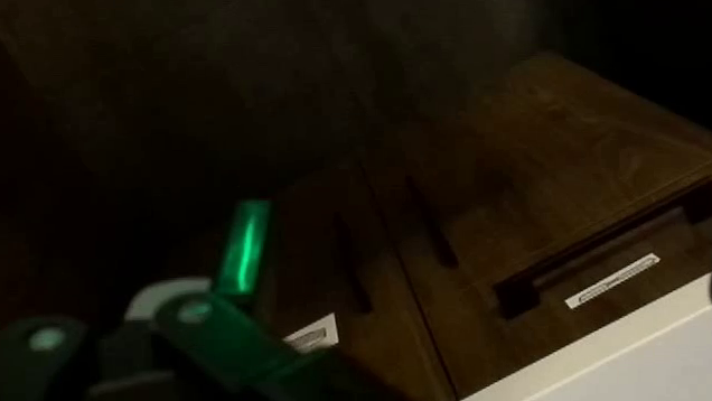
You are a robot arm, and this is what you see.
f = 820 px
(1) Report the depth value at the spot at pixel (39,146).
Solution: 114.7 centimeters.
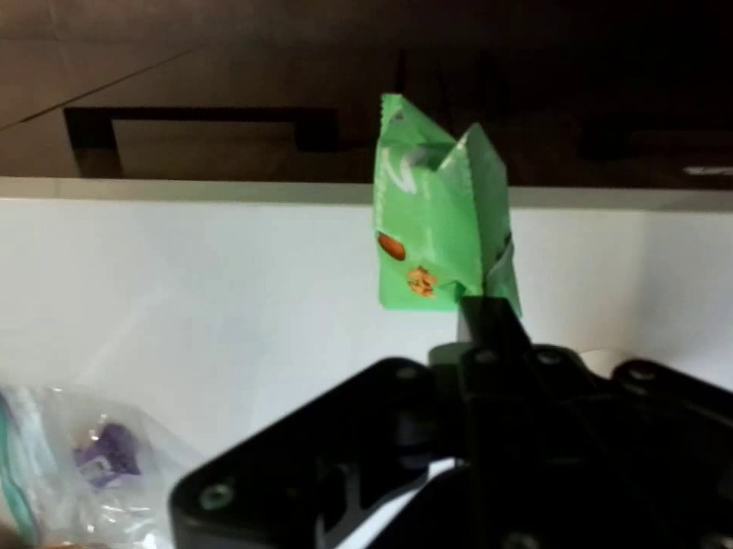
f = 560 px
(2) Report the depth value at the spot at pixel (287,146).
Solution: 45.9 centimeters.
